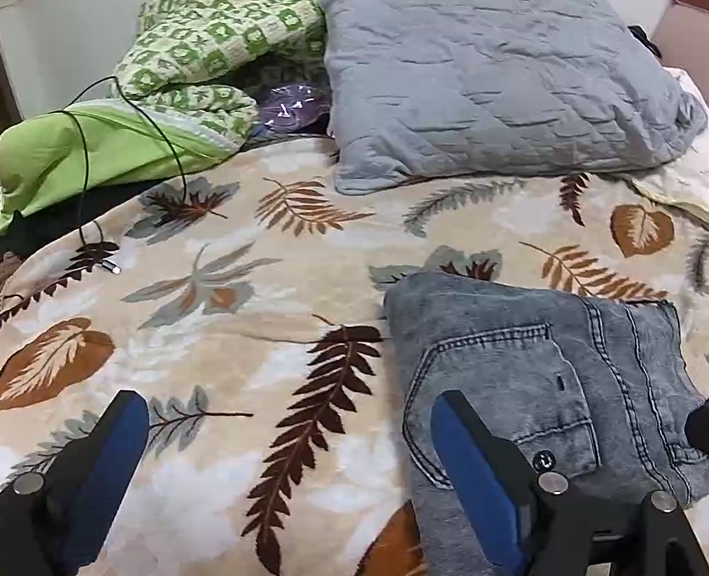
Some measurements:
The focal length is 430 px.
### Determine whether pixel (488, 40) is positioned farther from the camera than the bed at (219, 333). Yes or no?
Yes

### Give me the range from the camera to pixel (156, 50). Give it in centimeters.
Maybe 54.5 cm.

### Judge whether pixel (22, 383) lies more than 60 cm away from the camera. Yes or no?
No

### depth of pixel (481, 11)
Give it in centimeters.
The camera is 58.9 cm from pixel (481, 11).

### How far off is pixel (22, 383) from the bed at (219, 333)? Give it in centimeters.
The distance is about 21.3 cm.

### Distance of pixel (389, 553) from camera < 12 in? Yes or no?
Yes

